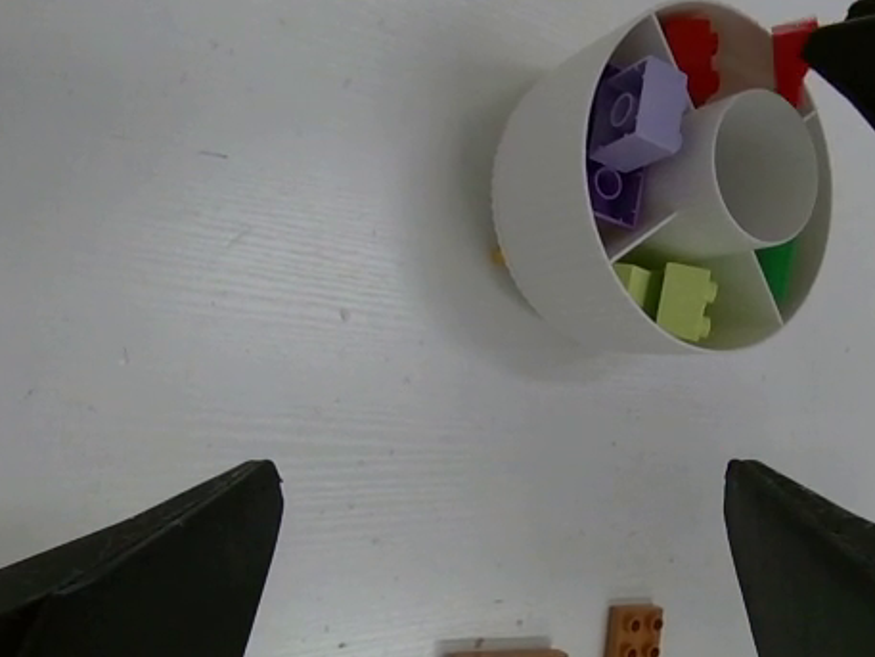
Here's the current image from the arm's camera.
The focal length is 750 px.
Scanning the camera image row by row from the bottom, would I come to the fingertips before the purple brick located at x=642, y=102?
Yep.
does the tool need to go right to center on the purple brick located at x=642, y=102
Yep
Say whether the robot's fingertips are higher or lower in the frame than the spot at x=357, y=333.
The robot's fingertips are lower in the frame.
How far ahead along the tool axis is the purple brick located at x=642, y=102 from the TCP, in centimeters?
The purple brick located at x=642, y=102: 17 centimeters.
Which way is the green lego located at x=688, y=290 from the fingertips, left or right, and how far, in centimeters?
Best guess: 8 centimeters right.
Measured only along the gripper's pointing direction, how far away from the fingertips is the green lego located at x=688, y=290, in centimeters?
About 15 centimeters along the axis.
